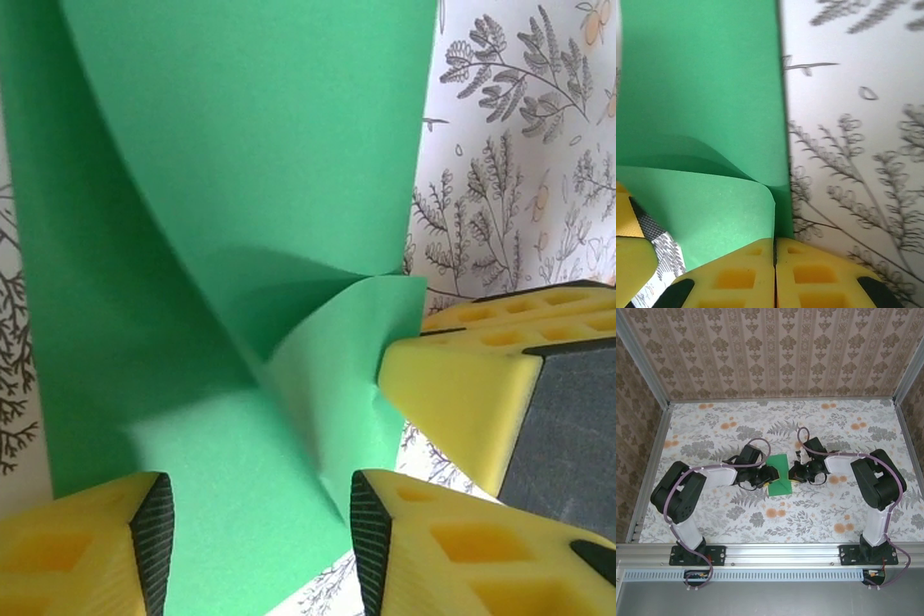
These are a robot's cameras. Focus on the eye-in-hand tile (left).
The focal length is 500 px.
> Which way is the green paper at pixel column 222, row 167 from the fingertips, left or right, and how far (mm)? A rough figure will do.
left: 7 mm
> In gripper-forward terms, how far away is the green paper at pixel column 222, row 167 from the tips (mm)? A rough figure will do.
~23 mm
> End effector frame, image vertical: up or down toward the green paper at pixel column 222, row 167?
up
